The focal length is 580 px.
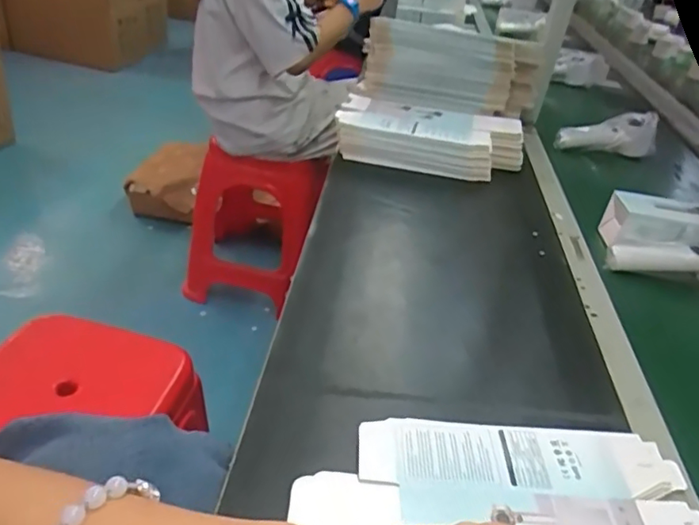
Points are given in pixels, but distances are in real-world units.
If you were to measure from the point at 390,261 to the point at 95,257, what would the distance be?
1249 mm

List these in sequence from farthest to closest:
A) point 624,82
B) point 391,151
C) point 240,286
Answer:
point 240,286
point 624,82
point 391,151

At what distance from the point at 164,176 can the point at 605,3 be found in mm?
1986

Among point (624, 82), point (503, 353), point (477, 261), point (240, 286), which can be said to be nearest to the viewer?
point (503, 353)

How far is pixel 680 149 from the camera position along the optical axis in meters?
1.00

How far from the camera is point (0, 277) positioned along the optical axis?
153.0 cm

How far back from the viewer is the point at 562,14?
2.989 feet

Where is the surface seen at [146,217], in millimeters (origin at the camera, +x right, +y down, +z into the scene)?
(-618, -136, 1754)

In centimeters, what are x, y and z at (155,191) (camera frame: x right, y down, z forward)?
(-60.1, -22.0, 178.9)

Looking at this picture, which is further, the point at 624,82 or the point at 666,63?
the point at 666,63

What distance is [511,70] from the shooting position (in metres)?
0.85

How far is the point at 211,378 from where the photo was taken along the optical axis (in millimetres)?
1486

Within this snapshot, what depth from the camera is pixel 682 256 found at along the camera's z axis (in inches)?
25.57

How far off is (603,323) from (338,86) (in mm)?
925

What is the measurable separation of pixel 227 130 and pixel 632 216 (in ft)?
2.93

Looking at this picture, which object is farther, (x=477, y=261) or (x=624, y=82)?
(x=624, y=82)

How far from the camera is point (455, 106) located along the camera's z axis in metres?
0.89

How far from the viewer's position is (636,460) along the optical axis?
0.43m

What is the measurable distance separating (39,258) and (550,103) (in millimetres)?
1402

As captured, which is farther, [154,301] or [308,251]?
[154,301]

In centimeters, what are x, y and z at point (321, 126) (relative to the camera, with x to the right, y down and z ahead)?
(-6.5, -31.4, 133.4)

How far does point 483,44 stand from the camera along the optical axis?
85.4cm

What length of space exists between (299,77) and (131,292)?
0.73m
